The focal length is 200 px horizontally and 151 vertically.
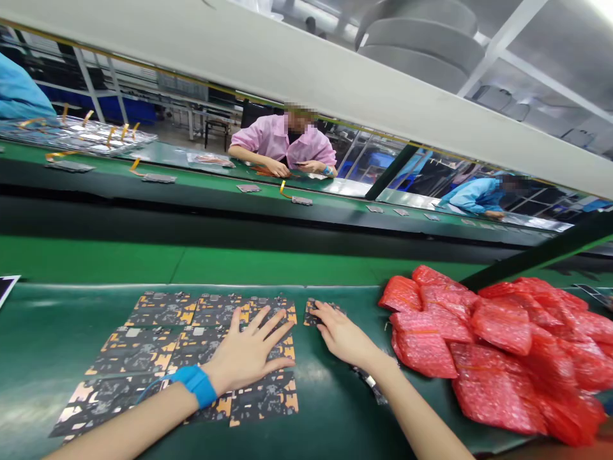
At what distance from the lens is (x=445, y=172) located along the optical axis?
3800 mm

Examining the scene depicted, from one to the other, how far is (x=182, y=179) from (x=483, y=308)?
3.385ft

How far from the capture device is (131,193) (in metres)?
0.581

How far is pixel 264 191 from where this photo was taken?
0.865 metres

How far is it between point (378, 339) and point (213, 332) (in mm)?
329

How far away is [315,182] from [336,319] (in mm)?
1057

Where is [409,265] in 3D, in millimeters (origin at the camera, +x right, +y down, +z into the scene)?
(344, 160, 686)

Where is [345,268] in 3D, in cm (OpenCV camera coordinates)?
(11.3, 14.8, 59.0)

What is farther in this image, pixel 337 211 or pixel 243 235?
pixel 337 211

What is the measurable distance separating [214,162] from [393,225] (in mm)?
905

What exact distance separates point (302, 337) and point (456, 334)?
0.329 metres

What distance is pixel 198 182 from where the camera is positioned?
0.768m

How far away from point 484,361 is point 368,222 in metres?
0.642

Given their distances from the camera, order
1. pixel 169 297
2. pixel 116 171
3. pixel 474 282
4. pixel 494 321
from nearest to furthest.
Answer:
pixel 169 297 < pixel 494 321 < pixel 474 282 < pixel 116 171

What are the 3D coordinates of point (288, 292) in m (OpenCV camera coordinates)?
(-0.039, 0.186, 0.454)

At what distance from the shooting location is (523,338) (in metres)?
0.394

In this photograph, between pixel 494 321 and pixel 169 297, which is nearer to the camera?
pixel 169 297

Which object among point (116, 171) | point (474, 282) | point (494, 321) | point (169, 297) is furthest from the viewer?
point (116, 171)

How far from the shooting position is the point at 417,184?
3.600 meters

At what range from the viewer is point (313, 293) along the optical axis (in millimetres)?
471

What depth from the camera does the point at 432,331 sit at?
1.389 feet

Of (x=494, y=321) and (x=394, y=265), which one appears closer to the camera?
(x=494, y=321)

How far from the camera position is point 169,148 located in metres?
0.920
